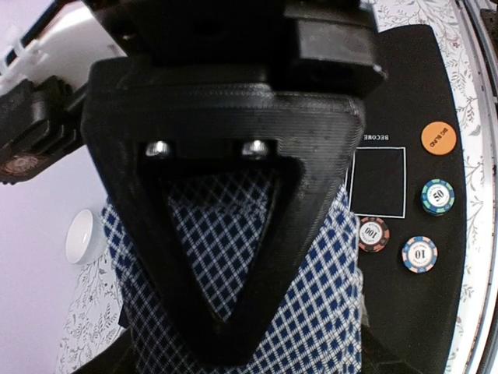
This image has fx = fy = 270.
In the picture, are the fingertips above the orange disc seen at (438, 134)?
no

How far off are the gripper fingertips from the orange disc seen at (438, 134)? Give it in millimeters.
331 millimeters

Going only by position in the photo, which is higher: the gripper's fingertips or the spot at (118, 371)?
the gripper's fingertips

